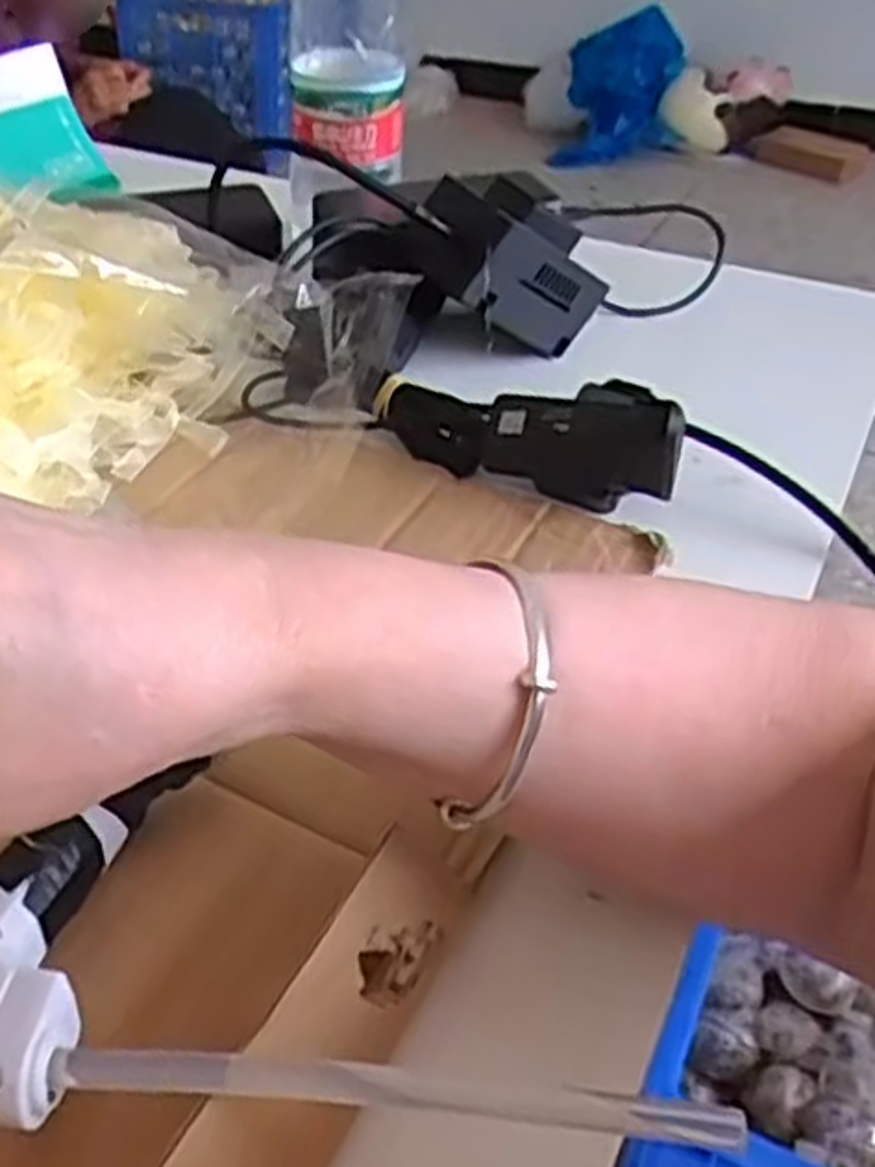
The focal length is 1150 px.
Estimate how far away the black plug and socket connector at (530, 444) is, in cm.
45.6
